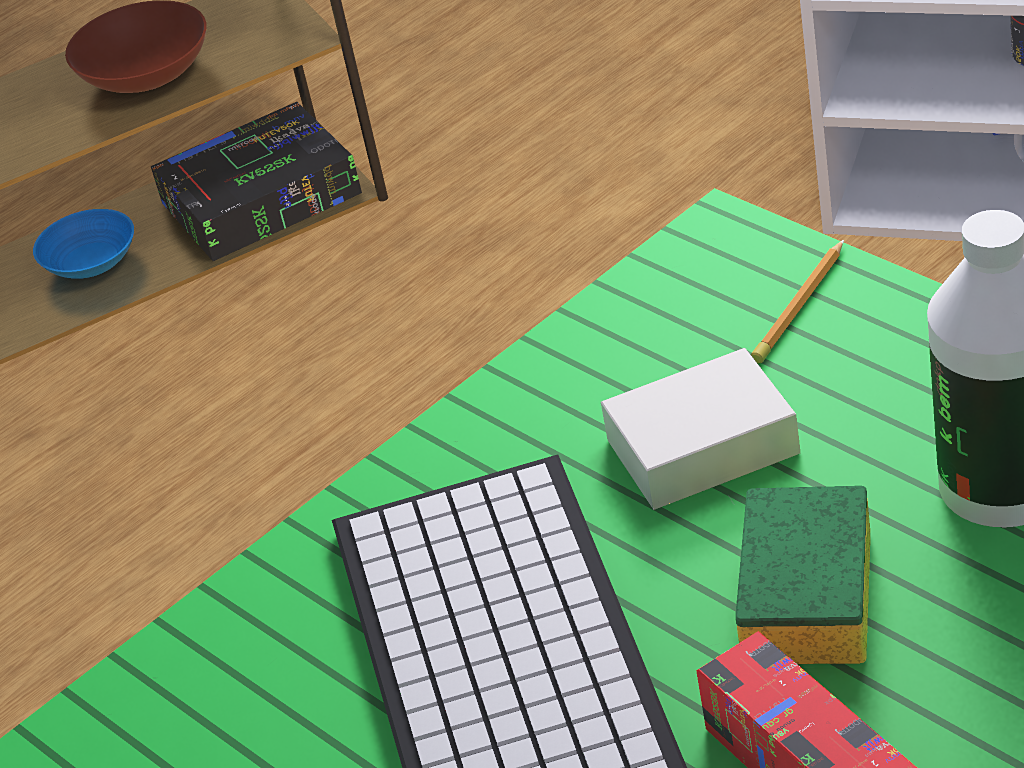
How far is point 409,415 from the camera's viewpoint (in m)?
2.702

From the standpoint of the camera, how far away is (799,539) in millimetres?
1233

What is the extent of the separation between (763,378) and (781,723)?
264 millimetres

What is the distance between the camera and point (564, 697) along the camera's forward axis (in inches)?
47.25

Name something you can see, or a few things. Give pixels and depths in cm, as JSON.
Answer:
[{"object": "box", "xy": [700, 428], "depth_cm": 131.6}, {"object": "pencil", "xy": [796, 304], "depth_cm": 141.9}]

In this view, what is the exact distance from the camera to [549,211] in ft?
9.689

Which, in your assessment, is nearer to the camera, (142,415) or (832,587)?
(832,587)

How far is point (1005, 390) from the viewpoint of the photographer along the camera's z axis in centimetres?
120.4

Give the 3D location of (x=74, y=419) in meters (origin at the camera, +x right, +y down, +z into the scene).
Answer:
(-0.502, 0.041, 2.793)

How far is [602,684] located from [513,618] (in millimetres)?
67

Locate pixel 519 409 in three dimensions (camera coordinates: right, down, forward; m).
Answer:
(0.004, 0.015, 1.399)

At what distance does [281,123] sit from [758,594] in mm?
1964

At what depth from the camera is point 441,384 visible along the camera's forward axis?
2734mm

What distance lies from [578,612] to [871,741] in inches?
7.49

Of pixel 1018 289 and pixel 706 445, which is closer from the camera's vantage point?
pixel 1018 289

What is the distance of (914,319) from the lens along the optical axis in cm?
140.3

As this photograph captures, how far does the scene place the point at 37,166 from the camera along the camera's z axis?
2.785 meters

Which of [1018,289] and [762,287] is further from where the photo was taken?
[762,287]
